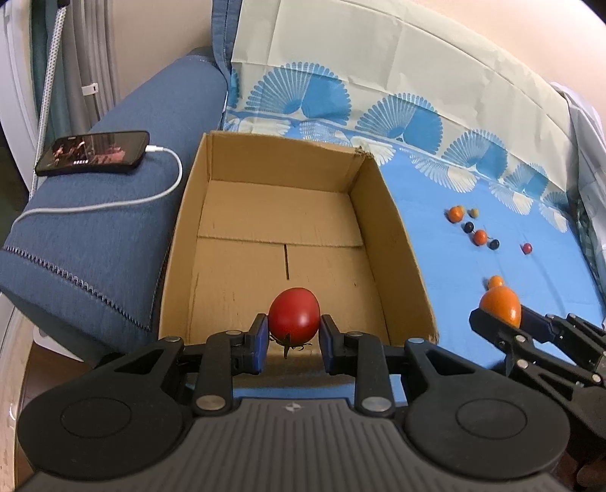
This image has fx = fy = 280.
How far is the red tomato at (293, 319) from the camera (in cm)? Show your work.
Physical span ≈ 3.0 cm
Edge pixels: (276, 296), (310, 340)
Apparent span = √((310 − 276)² + (340 − 296)²) = 56 px
Distance = focal length × physical span / apparent span = 280 × 3.0 / 56 = 15.0 cm
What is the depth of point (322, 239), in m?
0.457
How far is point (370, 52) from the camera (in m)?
0.564
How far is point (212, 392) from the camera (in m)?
0.064
